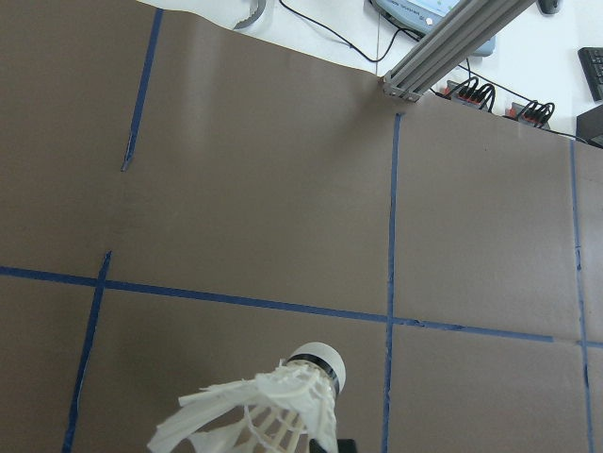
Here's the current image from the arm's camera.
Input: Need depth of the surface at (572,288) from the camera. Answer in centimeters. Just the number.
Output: 78.5
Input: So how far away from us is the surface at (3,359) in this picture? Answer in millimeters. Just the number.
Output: 487
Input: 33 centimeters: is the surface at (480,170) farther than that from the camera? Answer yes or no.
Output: Yes
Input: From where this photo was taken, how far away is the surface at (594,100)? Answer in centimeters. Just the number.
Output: 108.9
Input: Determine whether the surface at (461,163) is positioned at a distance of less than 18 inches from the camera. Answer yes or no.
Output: No
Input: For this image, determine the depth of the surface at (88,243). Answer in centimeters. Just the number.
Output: 54.2
